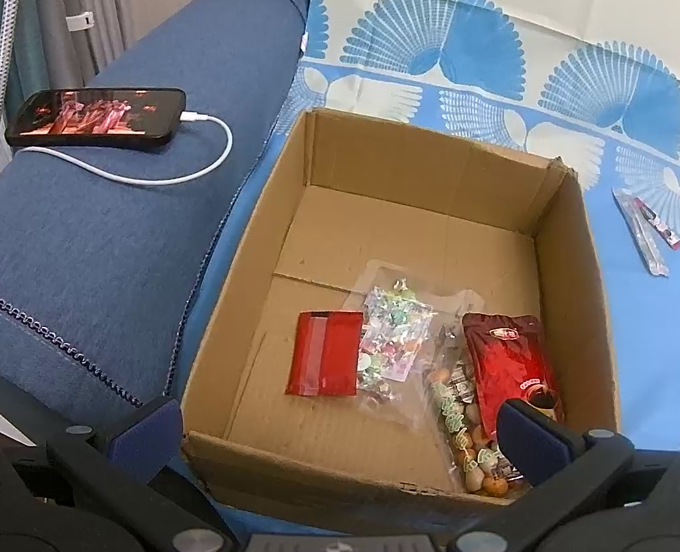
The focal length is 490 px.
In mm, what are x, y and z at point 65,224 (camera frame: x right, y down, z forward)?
(-198, -38, 309)

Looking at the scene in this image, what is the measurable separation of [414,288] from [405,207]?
0.387 ft

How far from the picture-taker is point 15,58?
0.648 metres

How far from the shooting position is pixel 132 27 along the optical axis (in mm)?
939

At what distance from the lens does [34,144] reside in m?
0.344

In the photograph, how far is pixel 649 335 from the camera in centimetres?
47.4

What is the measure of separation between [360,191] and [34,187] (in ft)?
1.098

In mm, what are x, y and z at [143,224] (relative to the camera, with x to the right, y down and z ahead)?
(-150, -39, 345)

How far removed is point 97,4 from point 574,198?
942 millimetres

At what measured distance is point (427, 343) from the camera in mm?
405

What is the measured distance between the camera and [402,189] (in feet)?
1.687

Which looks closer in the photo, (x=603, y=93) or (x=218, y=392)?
(x=218, y=392)

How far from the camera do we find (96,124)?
35.6cm

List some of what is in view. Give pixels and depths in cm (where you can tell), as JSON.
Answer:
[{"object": "blue armrest", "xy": [97, 254], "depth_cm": 31.1}, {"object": "cardboard box", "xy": [259, 254]}]

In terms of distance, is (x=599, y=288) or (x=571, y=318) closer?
(x=599, y=288)

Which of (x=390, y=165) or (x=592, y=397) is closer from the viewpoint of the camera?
(x=592, y=397)

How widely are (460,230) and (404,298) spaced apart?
0.126 metres

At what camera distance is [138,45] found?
0.480 m
